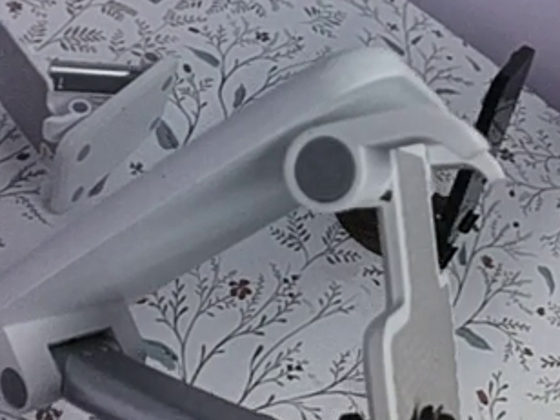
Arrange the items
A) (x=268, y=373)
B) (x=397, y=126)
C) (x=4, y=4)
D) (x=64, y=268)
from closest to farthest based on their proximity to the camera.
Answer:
(x=397, y=126)
(x=64, y=268)
(x=268, y=373)
(x=4, y=4)

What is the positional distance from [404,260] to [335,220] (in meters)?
0.33

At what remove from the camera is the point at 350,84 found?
83 millimetres

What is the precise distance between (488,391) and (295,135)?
344 millimetres

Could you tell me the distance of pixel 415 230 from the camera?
0.10 meters

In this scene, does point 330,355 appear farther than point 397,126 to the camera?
Yes

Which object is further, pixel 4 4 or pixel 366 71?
pixel 4 4

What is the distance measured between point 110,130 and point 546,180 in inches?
15.88

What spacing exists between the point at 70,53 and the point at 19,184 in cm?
12.6

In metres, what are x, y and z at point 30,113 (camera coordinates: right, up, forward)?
(-0.152, 0.053, 0.352)

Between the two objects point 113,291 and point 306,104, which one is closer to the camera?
point 306,104

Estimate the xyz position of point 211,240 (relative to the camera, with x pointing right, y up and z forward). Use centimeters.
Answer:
(-1.1, -0.5, 10.3)

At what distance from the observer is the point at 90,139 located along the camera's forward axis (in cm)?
31.8

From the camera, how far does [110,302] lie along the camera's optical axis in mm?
125

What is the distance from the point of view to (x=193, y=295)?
353mm

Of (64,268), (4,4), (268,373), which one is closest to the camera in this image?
(64,268)

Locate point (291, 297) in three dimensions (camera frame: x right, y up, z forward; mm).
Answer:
(6, -53, 375)

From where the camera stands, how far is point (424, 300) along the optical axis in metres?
0.10

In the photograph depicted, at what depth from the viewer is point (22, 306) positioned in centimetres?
11.0

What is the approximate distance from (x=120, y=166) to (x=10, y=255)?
97 mm

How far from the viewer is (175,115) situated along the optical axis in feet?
1.42

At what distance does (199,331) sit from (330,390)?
0.08 metres

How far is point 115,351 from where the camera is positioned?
0.432 feet
